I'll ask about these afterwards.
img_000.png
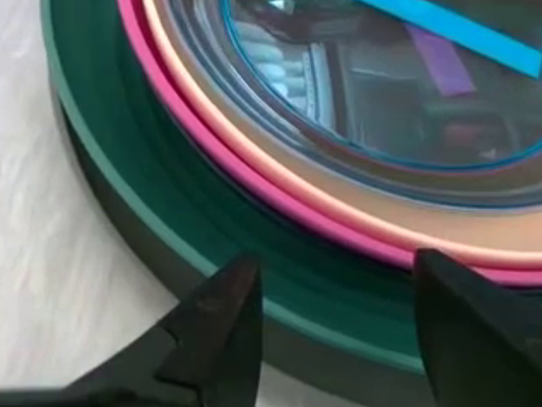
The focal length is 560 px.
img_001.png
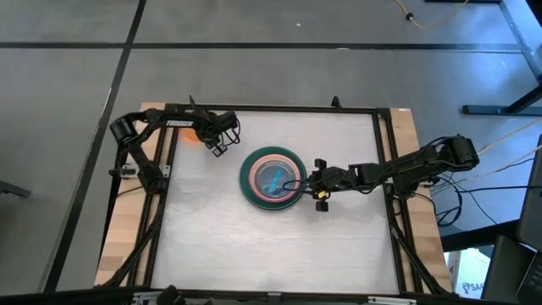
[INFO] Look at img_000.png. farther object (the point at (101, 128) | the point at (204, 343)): The point at (101, 128)
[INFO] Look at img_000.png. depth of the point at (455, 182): 14 cm
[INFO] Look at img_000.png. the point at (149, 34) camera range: 15 cm
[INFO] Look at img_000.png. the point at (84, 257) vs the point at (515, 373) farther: The point at (84, 257)
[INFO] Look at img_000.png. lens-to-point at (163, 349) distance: 7 cm
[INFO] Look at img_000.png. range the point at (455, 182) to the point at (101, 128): 9 cm
